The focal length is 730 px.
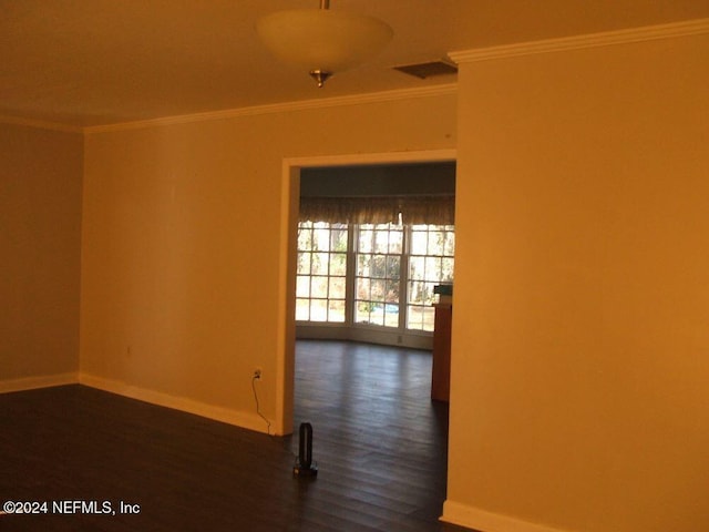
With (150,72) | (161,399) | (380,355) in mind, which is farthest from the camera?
(380,355)

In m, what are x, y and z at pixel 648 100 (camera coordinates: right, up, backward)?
(1.33, 0.75, -3.29)

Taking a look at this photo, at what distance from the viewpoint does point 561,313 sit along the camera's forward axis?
3.53m

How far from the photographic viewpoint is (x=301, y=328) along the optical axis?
10914 mm

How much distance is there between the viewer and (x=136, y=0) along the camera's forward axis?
315cm

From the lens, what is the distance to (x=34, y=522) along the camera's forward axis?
145 inches

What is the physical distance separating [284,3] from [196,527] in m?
2.55

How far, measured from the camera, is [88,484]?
4.24 m

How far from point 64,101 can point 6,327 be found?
87.2 inches

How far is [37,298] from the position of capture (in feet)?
22.2

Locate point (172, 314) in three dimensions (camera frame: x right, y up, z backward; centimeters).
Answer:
(-156, -41, -625)

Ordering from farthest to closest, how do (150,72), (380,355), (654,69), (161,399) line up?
(380,355)
(161,399)
(150,72)
(654,69)

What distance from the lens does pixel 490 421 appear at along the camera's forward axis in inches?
147

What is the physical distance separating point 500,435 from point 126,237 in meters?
4.23

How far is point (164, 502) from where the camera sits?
4012 millimetres

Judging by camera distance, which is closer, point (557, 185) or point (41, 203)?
point (557, 185)

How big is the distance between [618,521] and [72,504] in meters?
2.80

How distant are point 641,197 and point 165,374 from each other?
172 inches

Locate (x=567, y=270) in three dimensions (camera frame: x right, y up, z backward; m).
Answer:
(1.03, -0.02, -3.51)

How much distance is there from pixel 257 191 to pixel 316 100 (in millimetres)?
879

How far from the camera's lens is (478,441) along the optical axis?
377cm

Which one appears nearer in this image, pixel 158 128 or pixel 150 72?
pixel 150 72

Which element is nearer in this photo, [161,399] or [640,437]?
[640,437]
